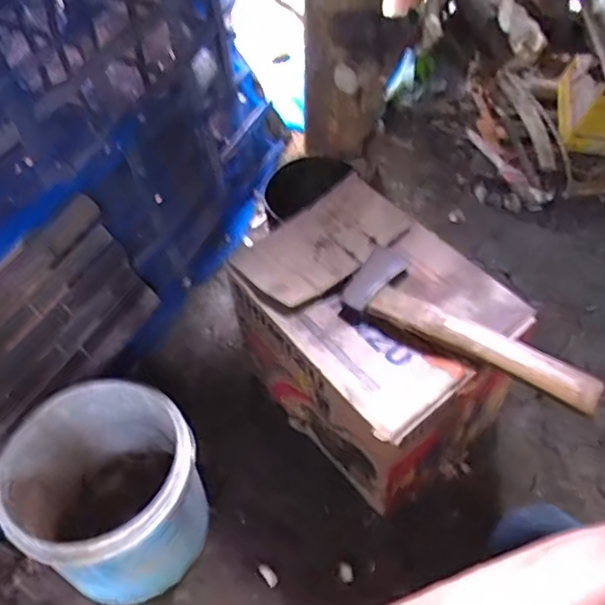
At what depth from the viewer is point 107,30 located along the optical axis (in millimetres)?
1022

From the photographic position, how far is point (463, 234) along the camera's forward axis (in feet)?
3.34

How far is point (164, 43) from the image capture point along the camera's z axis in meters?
1.02

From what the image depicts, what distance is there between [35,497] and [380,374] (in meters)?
0.40

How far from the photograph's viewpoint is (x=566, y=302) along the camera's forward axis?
0.94m

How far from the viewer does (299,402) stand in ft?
2.42

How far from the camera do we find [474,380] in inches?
23.46

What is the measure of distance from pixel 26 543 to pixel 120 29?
794 mm

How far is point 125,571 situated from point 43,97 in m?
0.51

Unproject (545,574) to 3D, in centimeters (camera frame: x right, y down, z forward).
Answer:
(12.4, 13.9, 31.5)

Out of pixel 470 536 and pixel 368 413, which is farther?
pixel 470 536

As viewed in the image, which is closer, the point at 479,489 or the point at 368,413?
the point at 368,413

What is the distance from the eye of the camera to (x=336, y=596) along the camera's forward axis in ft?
2.38

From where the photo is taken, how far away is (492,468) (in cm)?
77.7

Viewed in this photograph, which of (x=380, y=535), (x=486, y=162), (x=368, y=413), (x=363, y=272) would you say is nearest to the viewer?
(x=368, y=413)

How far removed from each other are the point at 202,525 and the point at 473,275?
42.7cm

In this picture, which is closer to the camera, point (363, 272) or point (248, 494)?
point (363, 272)

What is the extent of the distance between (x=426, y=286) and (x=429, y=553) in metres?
0.33

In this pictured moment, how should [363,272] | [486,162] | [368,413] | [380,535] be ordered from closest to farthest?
[368,413] < [363,272] < [380,535] < [486,162]

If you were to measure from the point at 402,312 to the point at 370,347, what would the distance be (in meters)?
0.05

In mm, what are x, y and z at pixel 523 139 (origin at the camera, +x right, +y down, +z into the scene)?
(440, -325, 1191)

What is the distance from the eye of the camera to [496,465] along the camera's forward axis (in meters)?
0.78

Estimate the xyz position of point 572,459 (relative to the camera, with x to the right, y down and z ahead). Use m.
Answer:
(0.347, 0.202, 0.782)
